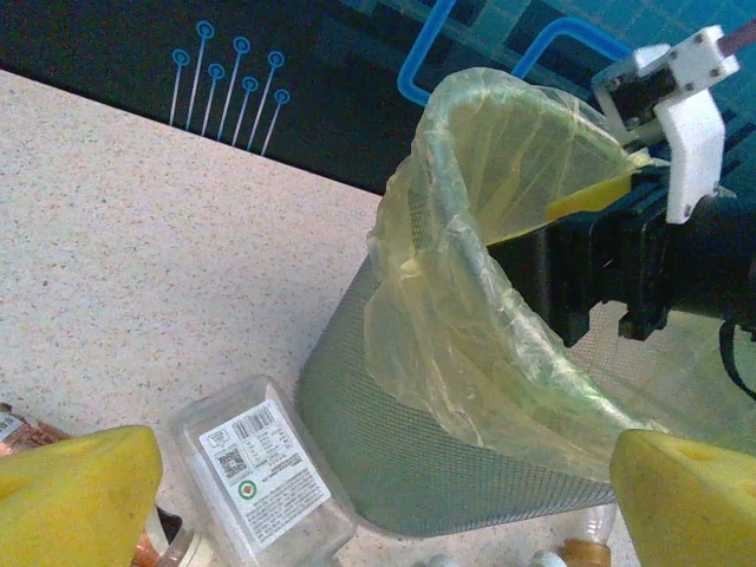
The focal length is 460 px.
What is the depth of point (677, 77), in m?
0.182
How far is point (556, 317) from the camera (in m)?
0.216
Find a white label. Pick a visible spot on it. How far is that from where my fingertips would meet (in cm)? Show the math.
Where the fingertips would meet: pixel (384, 451), depth: about 9.3 cm
White label: pixel (274, 483), depth: about 31.8 cm
Forward = object depth - fingertip depth = 31.8 - 9.3 = 22.5 cm
Right of the fingertips: about -7.3 cm
Down from the fingertips: about 10.5 cm
Straight-line distance = sqrt(forward^2 + right^2 + down^2) = sqrt(22.5^2 + (-7.3)^2 + 10.5^2) = 25.9 cm
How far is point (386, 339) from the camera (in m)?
0.221
